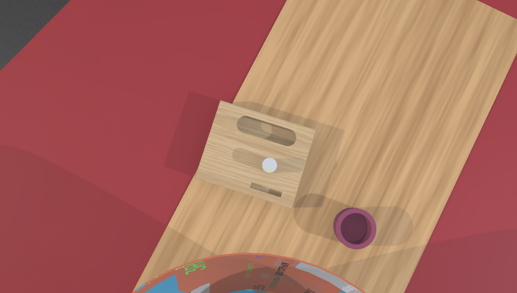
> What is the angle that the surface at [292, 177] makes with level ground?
~0°
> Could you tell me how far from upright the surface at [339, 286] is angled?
~24°
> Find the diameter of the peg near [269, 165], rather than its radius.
~1.2 centimetres
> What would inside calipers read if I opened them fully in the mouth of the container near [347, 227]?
~2.6 centimetres
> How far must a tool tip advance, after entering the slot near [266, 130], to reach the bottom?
~1.0 centimetres
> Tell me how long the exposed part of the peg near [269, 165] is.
~1.2 centimetres
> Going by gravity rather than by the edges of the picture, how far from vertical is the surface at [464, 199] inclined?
~90°
